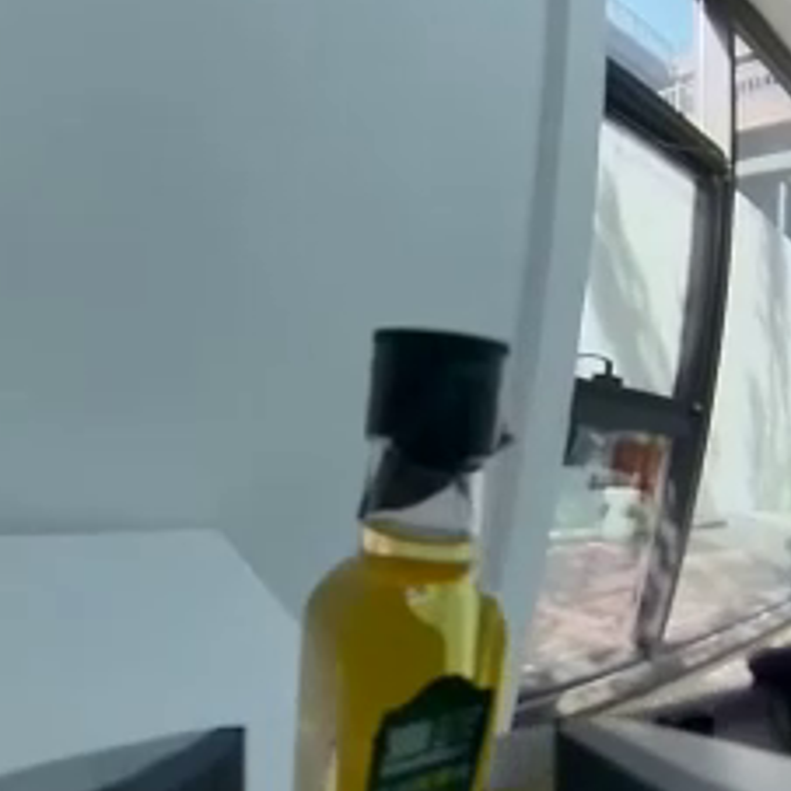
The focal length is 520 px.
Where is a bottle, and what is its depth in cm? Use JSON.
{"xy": [400, 631], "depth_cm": 11.0}
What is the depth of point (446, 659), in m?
0.110
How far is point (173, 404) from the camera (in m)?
0.549
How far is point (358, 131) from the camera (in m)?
0.575
